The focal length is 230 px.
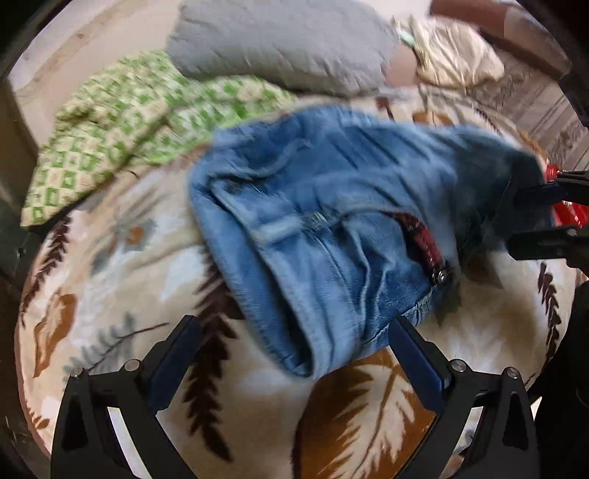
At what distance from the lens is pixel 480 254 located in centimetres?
16.7

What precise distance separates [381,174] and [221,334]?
172 mm

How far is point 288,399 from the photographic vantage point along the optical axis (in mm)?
127

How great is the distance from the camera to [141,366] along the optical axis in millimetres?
61

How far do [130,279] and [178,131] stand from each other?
0.907 ft

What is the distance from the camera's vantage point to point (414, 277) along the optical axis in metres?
0.136

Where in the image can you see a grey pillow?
(279,44)

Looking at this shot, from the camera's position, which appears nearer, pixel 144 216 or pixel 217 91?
pixel 144 216

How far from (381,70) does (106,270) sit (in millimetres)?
629

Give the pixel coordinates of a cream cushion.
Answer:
(457,55)

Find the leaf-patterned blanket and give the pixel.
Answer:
(110,287)

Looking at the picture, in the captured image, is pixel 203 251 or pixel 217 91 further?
pixel 217 91

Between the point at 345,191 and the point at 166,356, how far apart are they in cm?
14.6

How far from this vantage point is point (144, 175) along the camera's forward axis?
30.7 cm

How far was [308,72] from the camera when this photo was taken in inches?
14.04

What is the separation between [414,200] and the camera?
0.148 meters

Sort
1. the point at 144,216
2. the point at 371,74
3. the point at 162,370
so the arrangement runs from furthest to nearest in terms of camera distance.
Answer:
the point at 371,74 > the point at 144,216 > the point at 162,370

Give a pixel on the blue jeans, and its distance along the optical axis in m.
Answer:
[331,228], 0.147 m

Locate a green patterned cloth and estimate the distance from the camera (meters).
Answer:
(129, 118), 0.266 meters

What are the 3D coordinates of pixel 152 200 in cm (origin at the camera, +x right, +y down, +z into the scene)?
(-19.7, -7.3, 26.7)

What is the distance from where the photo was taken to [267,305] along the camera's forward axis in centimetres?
14.0

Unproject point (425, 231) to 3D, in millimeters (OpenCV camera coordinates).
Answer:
(91, -15, 137)
